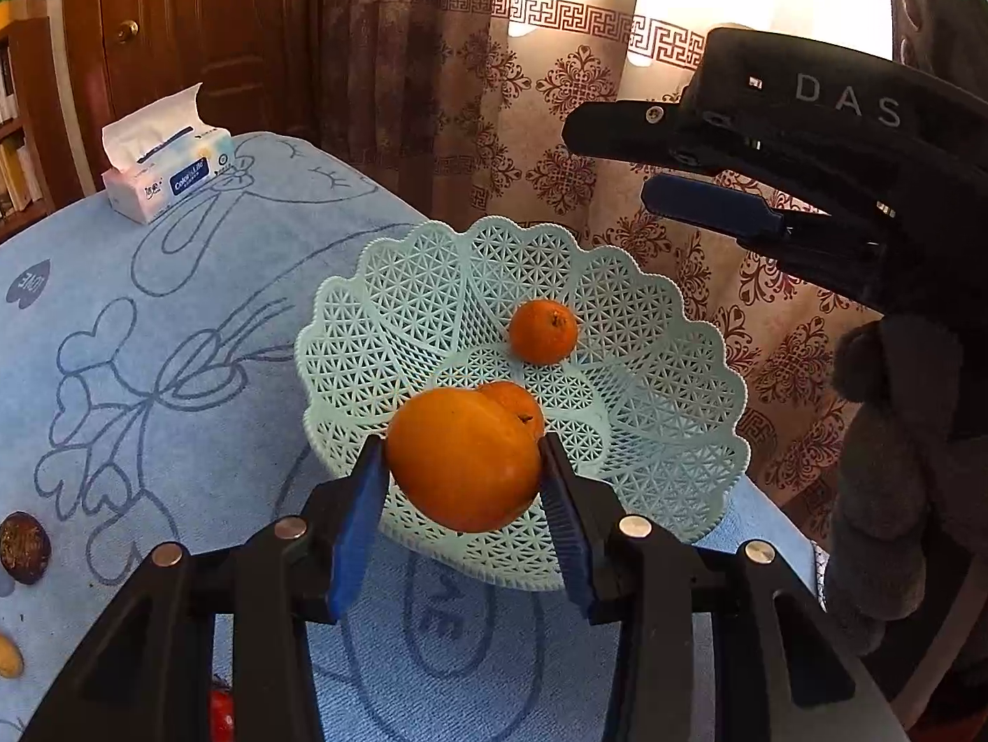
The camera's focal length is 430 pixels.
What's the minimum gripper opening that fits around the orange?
The orange: about 41 millimeters.
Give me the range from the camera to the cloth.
Approximately 250 millimeters.
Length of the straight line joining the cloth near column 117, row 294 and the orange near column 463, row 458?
Approximately 311 millimeters.
